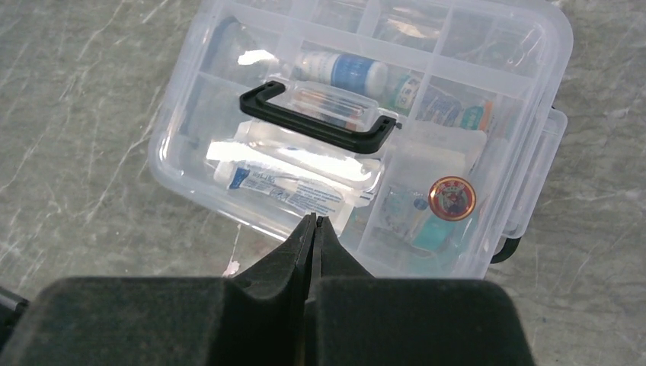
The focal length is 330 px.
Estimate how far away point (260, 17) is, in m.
0.206
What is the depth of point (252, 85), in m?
0.205
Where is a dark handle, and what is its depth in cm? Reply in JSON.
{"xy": [364, 142], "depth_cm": 15.6}
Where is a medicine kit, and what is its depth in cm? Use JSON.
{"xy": [357, 110], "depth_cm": 18.5}
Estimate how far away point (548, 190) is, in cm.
27.4
